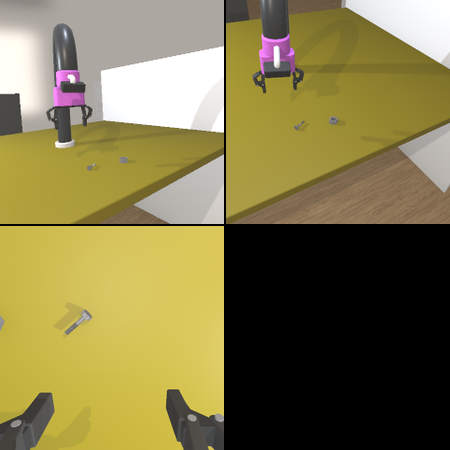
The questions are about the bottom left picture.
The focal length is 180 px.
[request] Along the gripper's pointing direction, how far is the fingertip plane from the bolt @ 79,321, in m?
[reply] Around 0.120 m.
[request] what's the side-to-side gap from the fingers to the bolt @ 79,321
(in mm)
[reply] 47 mm to the left.
